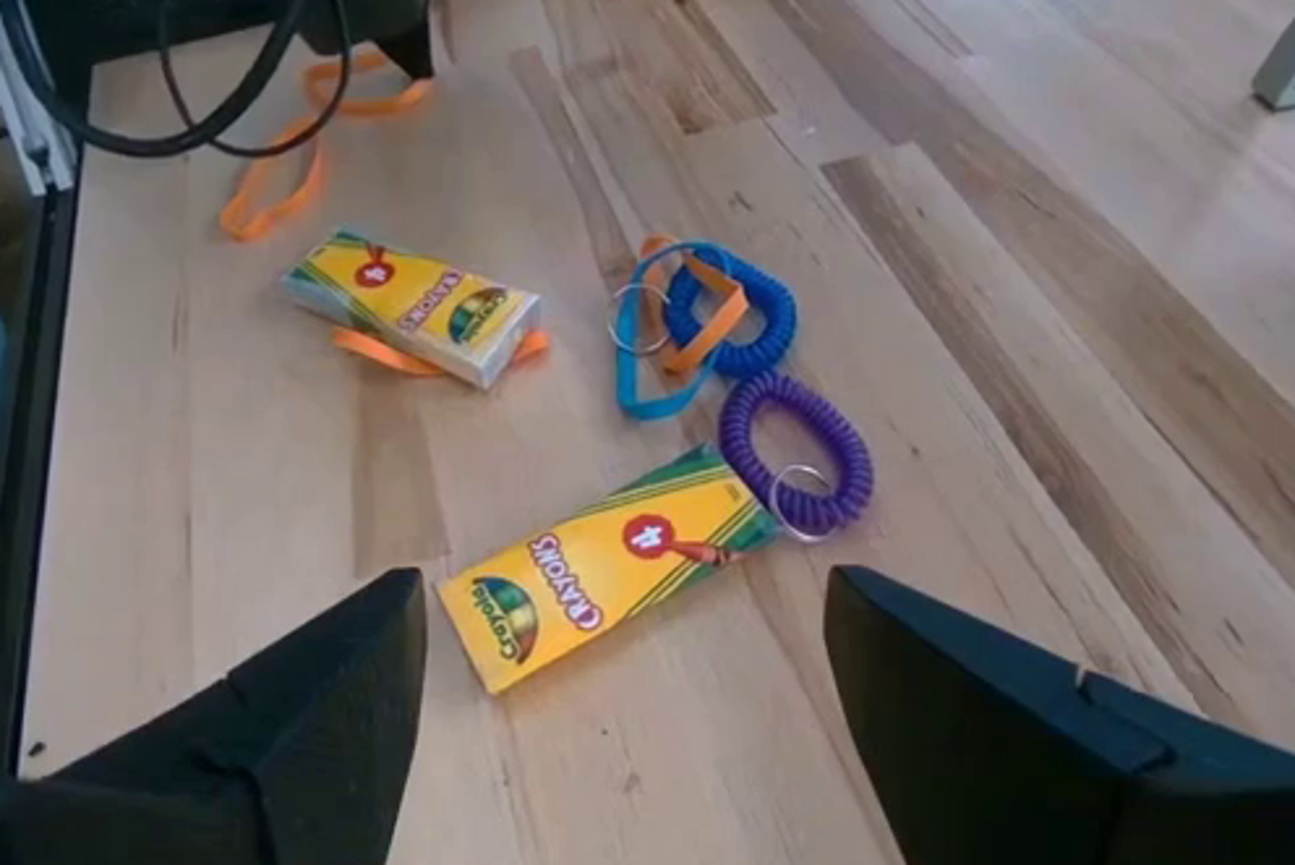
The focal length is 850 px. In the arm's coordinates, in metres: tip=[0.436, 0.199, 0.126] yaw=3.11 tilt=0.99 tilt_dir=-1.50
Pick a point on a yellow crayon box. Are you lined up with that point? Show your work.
Yellow crayon box: pixel (554, 591)
Going straight down, the gripper lands at: (691, 822)
Offset right in the picture ≈ -0.033 m
Offset up in the picture ≈ 0.059 m
Picture right, in the arm's axes = (cos(yaw), sin(yaw)) = (cos(3.11), sin(3.11)) = (-1.000, 0.032)
Picture up, in the arm's axes = (-sin(yaw), cos(yaw)) = (-0.032, -1.000)
Move = offset right · picture right + offset up · picture up = -0.033 · (-1.000, 0.032) + 0.059 · (-0.032, -1.000) = (0.031, -0.060) m
New position = tip + move = (0.436, 0.199) + (0.031, -0.060) = (0.467, 0.139) m
Distance to move = √(0.031² + (-0.060)²) = 0.068 m
Lined up (within 0.02 m)? 0.068 ≥ 0.02, so no
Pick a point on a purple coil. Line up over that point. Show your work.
Purple coil: pixel (821, 513)
Going straight down, the gripper lands at: (691, 822)
Offset right in the picture ≈ 0.047 m
Offset up in the picture ≈ 0.086 m
Picture right, in the arm's axes = (cos(yaw), sin(yaw)) = (cos(3.11), sin(3.11)) = (-1.000, 0.032)
Picture up, in the arm's axes = (-sin(yaw), cos(yaw)) = (-0.032, -1.000)
Move = offset right · picture right + offset up · picture up = 0.047 · (-1.000, 0.032) + 0.086 · (-0.032, -1.000) = (-0.050, -0.084) m
New position = tip + move = (0.436, 0.199) + (-0.050, -0.084) = (0.386, 0.115) m
Distance to move = √((-0.050)² + (-0.084)²) = 0.098 m
Lined up before the move (within 0.02 m)? 0.098 ≥ 0.02, so no
